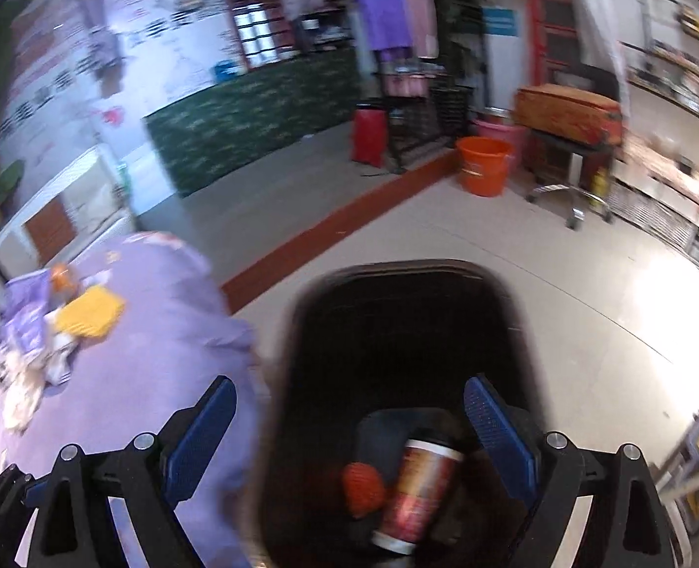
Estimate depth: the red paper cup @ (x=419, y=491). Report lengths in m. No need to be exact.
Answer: The camera is 0.31 m from the red paper cup @ (x=419, y=491).
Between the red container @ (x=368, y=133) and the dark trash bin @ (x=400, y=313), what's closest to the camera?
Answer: I'd say the dark trash bin.
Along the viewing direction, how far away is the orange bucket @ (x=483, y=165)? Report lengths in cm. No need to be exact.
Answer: Close to 134 cm.
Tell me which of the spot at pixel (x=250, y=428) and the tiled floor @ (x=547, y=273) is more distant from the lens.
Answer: The tiled floor @ (x=547, y=273).
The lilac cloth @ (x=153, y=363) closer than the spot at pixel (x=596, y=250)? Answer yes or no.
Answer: yes
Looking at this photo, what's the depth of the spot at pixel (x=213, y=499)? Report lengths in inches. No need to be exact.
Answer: 6 in from the camera.
